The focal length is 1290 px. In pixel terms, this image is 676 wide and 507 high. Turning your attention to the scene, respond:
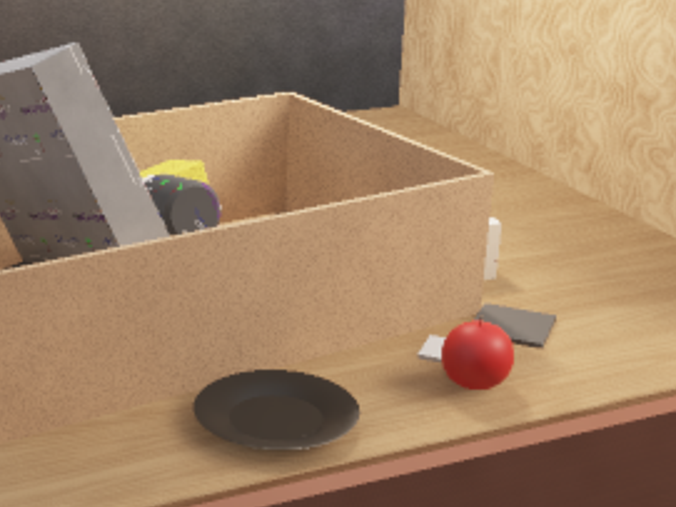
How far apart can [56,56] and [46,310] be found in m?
0.247

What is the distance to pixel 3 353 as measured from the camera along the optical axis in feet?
3.764

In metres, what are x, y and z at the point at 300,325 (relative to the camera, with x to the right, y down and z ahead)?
(-0.040, 0.076, 1.353)

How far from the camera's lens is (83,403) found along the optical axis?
1218mm

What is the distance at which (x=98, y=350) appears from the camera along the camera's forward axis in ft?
3.966

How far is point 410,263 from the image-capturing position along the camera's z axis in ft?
4.654

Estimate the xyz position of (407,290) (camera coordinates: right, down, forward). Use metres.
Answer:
(0.076, 0.041, 1.430)

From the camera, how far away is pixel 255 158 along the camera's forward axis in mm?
1738

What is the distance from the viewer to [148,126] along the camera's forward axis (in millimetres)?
1620

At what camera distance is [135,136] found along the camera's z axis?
5.294 feet

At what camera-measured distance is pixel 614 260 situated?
1.687 metres

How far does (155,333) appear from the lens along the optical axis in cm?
124.3

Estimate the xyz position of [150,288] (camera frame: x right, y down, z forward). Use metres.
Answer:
(-0.180, 0.033, 1.222)
